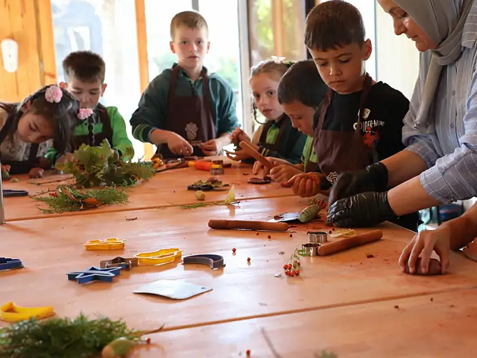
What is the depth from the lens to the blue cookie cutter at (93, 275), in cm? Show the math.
Edges: (67, 276), (120, 272)
Physical span across the line of sight ≈ 10.8 cm
Span in the image = sqrt((120 - 67)^2 + (276 - 272)^2) = 53 px
Focal length ≈ 680 px
Depth = focal length * physical span / span in the image = 680 * 10.8 / 53 = 138.6 cm
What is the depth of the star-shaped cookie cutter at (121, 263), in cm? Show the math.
Edges: (100, 261), (138, 264)
Physical span across the line of sight ≈ 8.2 cm
Span in the image = sqrt((138 - 100)^2 + (264 - 261)^2) = 38 px
Depth = focal length * physical span / span in the image = 680 * 8.2 / 38 = 146.7 cm
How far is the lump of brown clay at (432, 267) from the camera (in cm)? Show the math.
Edges: (404, 270), (441, 266)
Physical span across the line of sight ≈ 7.4 cm
Span in the image = sqrt((441 - 404)^2 + (270 - 266)^2) = 37 px
Depth = focal length * physical span / span in the image = 680 * 7.4 / 37 = 136.0 cm
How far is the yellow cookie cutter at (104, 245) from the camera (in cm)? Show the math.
Edges: (84, 245), (125, 243)
Physical span across the line of sight ≈ 9.9 cm
Span in the image = sqrt((125 - 84)^2 + (245 - 243)^2) = 41 px
Depth = focal length * physical span / span in the image = 680 * 9.9 / 41 = 164.2 cm
